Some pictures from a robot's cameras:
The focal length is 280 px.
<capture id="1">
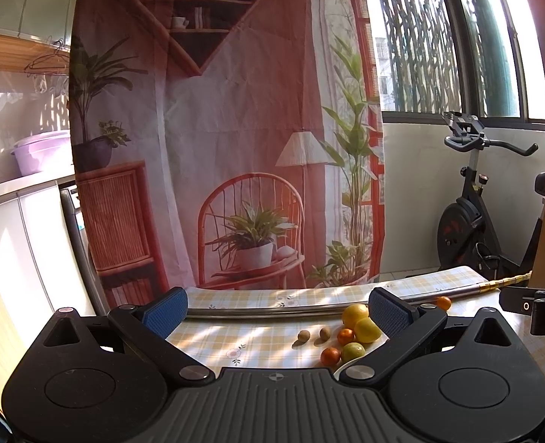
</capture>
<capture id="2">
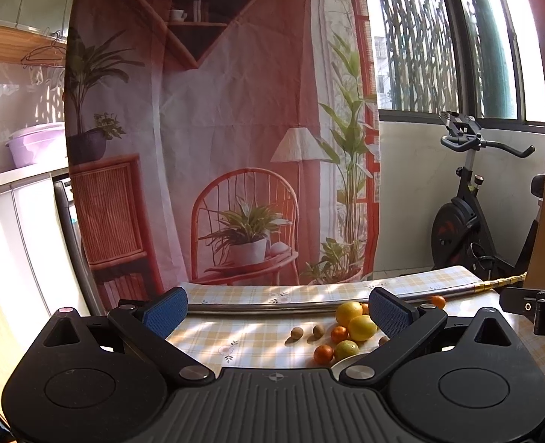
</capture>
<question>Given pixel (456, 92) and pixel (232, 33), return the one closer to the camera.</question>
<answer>pixel (232, 33)</answer>
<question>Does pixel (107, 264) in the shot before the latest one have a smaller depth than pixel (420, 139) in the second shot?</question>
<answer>yes</answer>
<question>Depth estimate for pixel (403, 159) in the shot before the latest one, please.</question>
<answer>61.5 inches</answer>
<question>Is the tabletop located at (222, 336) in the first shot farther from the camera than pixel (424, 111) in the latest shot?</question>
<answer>no</answer>
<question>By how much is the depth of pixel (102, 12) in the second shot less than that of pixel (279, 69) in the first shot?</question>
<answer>13.6 inches</answer>
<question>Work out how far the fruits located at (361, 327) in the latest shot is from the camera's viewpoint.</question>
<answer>20.2 inches</answer>
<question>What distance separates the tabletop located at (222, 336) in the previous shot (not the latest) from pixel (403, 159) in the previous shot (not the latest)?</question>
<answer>58.1 inches</answer>
